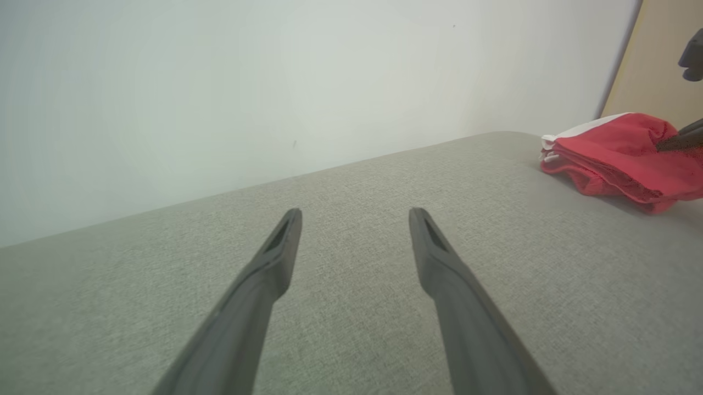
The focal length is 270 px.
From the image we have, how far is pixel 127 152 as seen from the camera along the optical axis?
392mm

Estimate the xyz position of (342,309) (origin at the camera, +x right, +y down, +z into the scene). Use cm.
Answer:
(-0.6, 6.5, 17.0)

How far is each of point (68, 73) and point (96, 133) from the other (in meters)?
0.081

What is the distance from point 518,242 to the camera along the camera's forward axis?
8.90 inches

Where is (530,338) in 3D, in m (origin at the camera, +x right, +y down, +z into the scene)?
(0.109, 0.078, 0.157)

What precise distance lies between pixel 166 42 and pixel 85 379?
424 mm

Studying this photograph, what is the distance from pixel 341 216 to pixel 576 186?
0.286 m

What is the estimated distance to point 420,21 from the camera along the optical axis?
1.754 ft

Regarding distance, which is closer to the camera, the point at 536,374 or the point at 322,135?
the point at 536,374

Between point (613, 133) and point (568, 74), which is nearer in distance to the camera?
point (613, 133)

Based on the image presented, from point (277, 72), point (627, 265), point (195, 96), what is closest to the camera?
point (627, 265)

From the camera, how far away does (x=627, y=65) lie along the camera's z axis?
877 millimetres

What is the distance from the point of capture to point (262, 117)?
470 millimetres

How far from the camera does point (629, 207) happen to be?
0.275 metres

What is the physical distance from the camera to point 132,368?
13.7cm

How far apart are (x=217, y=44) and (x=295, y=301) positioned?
41.9cm

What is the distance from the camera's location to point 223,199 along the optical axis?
11.97 inches

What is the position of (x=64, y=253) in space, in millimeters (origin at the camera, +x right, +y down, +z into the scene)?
(-259, 39, 224)

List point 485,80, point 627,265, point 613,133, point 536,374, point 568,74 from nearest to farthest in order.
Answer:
point 536,374, point 627,265, point 613,133, point 485,80, point 568,74

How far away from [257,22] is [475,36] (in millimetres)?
501

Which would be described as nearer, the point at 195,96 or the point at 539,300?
the point at 539,300

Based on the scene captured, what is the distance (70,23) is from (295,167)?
37.1cm

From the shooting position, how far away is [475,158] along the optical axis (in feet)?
1.301
